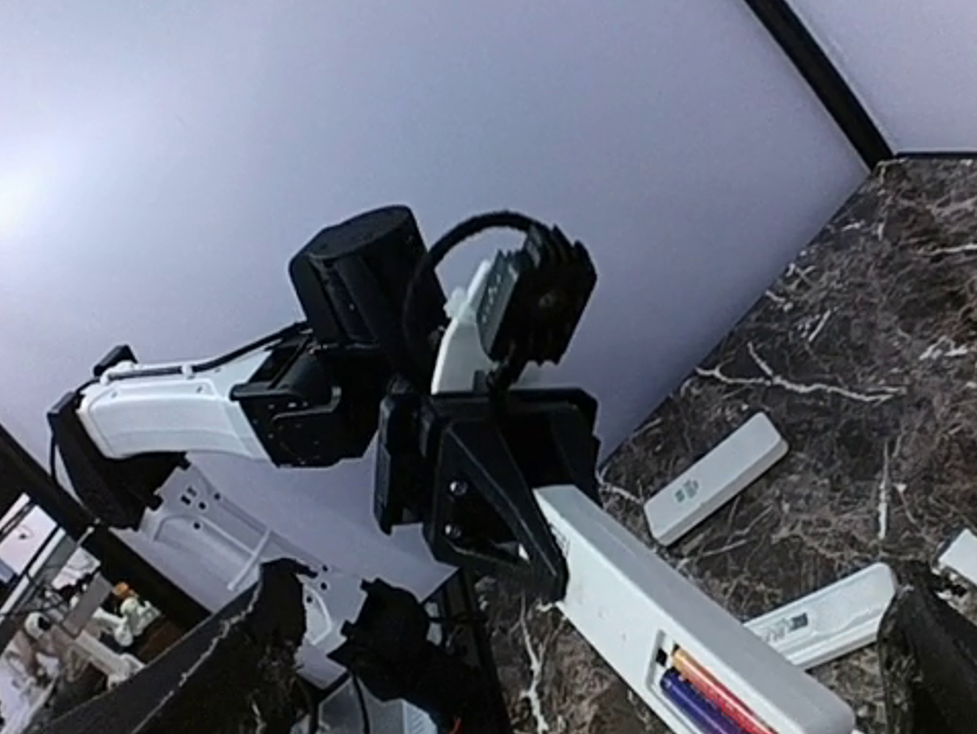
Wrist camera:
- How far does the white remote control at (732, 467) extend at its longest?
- 5.4 inches
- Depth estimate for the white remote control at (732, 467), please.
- 22.4 inches
